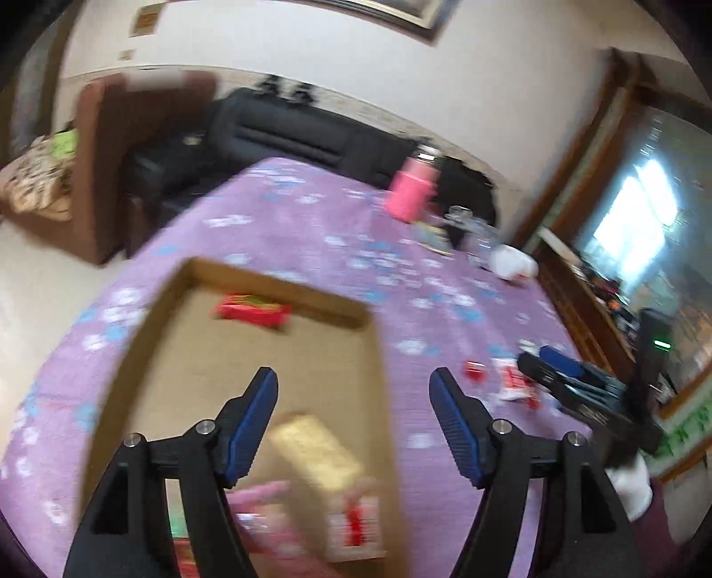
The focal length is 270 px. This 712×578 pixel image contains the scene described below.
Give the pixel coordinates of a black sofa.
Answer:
[284, 128]

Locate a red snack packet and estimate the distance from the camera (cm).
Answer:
[252, 309], 23.9 cm

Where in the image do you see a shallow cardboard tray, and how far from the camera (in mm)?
(147, 319), 170 mm

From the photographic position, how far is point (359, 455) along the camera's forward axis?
194 mm

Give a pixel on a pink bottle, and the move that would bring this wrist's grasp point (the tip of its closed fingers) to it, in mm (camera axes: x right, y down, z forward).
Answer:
[411, 189], offset (124, -274, 422)

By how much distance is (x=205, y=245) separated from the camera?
0.29 meters

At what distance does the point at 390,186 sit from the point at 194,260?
4.485 ft

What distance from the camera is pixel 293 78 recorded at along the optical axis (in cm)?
119.4

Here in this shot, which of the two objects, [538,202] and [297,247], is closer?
[297,247]

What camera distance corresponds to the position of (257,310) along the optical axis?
0.24 metres

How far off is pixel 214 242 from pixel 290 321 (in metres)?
0.14

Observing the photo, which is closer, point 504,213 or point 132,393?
point 132,393

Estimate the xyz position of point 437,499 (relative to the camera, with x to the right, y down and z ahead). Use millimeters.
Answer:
(73, 176, 185)

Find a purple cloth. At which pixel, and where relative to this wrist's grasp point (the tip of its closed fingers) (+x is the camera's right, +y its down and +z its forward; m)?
[288, 223], offset (-0.098, -0.148, 0.261)

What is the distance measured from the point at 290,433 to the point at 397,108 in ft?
5.59

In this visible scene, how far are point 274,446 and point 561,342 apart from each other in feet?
2.13

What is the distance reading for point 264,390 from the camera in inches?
3.82

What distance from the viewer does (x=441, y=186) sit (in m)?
1.43

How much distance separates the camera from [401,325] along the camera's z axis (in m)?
0.33

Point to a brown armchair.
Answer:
[111,146]

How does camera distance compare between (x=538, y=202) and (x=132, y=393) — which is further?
(x=538, y=202)

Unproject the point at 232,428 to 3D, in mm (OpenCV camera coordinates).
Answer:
(-38, 40, 72)

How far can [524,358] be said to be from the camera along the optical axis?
20.3 centimetres
